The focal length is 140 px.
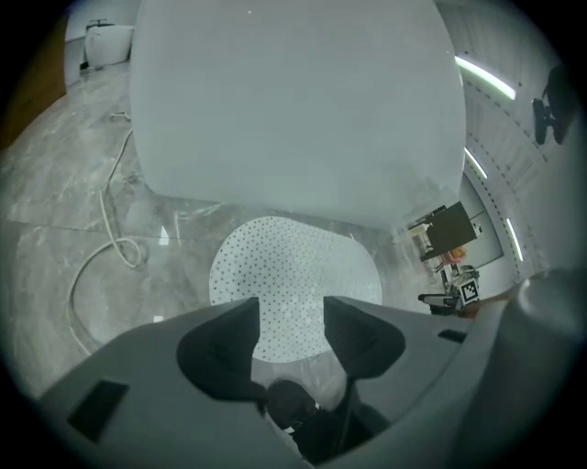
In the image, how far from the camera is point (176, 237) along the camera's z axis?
25.8cm

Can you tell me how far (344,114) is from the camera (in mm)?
218

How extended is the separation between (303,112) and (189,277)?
0.395 metres

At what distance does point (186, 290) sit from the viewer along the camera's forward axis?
22.6 centimetres

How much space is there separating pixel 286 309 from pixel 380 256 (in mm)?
671

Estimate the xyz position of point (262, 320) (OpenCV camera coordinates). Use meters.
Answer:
(-0.065, 0.200, 0.275)

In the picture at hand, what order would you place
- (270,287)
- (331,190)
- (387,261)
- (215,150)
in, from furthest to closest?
(387,261) > (331,190) > (270,287) > (215,150)

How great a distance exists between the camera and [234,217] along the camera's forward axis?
36.1 centimetres

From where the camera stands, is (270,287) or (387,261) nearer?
(270,287)

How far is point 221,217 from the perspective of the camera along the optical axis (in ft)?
1.120

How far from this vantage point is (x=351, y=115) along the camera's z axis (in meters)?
0.221

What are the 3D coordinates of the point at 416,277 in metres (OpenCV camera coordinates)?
(1.182, 0.439, 1.017)

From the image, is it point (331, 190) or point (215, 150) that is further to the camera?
point (331, 190)

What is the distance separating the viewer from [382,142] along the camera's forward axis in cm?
28.2

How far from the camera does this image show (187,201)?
305 millimetres

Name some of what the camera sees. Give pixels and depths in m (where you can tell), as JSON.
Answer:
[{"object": "white cable", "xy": [112, 241]}, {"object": "mat", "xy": [293, 279], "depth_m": 0.360}, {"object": "white bathtub wall", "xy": [293, 100]}]

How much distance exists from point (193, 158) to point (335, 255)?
0.514 meters

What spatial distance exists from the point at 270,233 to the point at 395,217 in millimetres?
821
